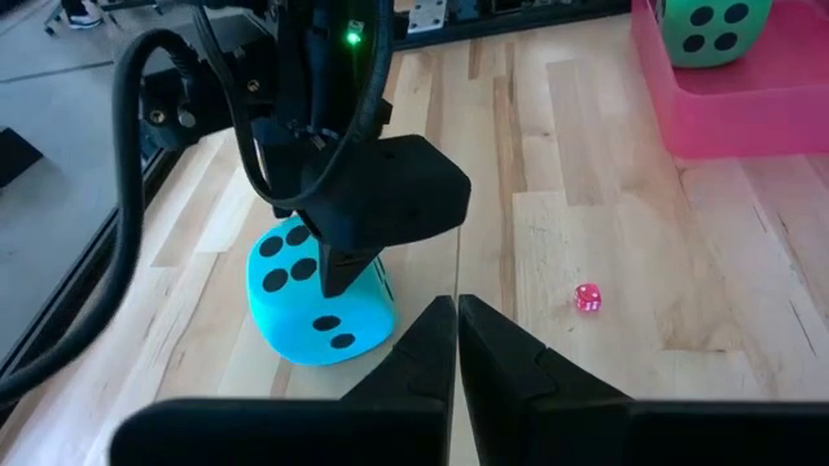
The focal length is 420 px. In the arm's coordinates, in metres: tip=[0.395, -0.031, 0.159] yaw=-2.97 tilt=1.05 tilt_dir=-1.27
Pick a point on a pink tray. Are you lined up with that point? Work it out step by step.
Pink tray: at (744, 109)
Spot straight below the gripper: (502, 458)
Gap right in the picture ≈ 0.201 m
Gap up in the picture ≈ 0.203 m
Picture right, in the arm's axes = (cos(yaw), sin(yaw)) = (cos(-2.97), sin(-2.97)) = (-0.985, -0.171)
Picture up, in the arm's axes = (-sin(yaw), cos(yaw)) = (0.171, -0.985)
Move = gap right × picture right + gap up × picture up = 0.201 × (-0.985, -0.171) + 0.203 × (0.171, -0.985) = (-0.163, -0.234) m
Goal = tip + move = (0.395, -0.031) + (-0.163, -0.234) = (0.232, -0.265) m
Length of the move = √((-0.163)² + (-0.234)²) = 0.285 m
Lined up (within 0.02 m)? 0.285 ≥ 0.02, so no
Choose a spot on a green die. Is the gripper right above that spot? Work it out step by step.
Green die: at (713, 27)
Spot straight below the gripper: (502, 458)
Gap right in the picture ≈ 0.235 m
Gap up in the picture ≈ 0.329 m
Picture right, in the arm's axes = (cos(yaw), sin(yaw)) = (cos(-2.97), sin(-2.97)) = (-0.985, -0.171)
Picture up, in the arm's axes = (-sin(yaw), cos(yaw)) = (0.171, -0.985)
Move = gap right × picture right + gap up × picture up = 0.235 × (-0.985, -0.171) + 0.329 × (0.171, -0.985) = (-0.175, -0.364) m
Goal = tip + move = (0.395, -0.031) + (-0.175, -0.364) = (0.220, -0.395) m
Length of the move = √((-0.175)² + (-0.364)²) = 0.404 m
Lined up (within 0.02 m)? 0.404 ≥ 0.02, so no
